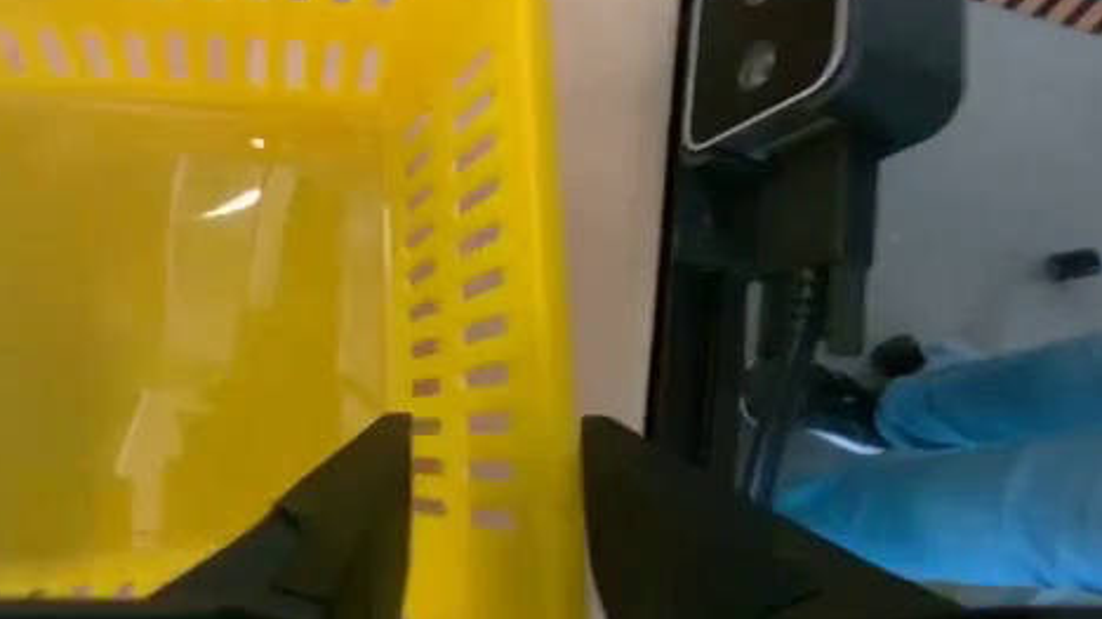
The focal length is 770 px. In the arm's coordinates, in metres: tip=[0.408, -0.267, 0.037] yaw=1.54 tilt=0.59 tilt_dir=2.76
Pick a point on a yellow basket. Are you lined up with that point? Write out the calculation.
Yellow basket: pixel (116, 137)
Spot straight below the gripper: (509, 452)
Gap right in the picture: about -0.066 m
Gap up in the picture: about 0.060 m
Picture right, in the arm's axes = (cos(yaw), sin(yaw)) = (cos(1.54), sin(1.54)) = (0.031, 1.000)
Picture up, in the arm's axes = (-sin(yaw), cos(yaw)) = (-1.000, 0.031)
Move = gap right * picture right + gap up * picture up = -0.066 * (0.031, 1.000) + 0.060 * (-1.000, 0.031) = (-0.062, -0.064) m
New position = tip + move = (0.408, -0.267) + (-0.062, -0.064) = (0.346, -0.331) m
Length of the move = sqrt((-0.062)^2 + (-0.064)^2) = 0.089 m
Lined up (within 0.02 m)? 0.089 >= 0.02, so no
